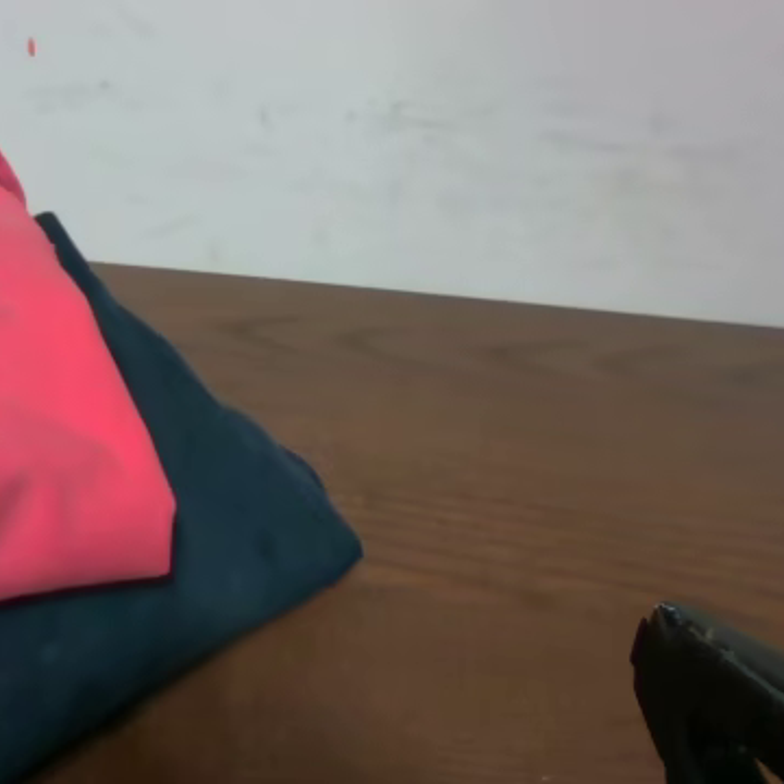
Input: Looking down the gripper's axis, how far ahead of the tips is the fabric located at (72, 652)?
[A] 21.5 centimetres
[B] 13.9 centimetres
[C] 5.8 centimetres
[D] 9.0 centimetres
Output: D
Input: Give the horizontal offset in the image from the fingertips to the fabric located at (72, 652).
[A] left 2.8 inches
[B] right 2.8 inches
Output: A
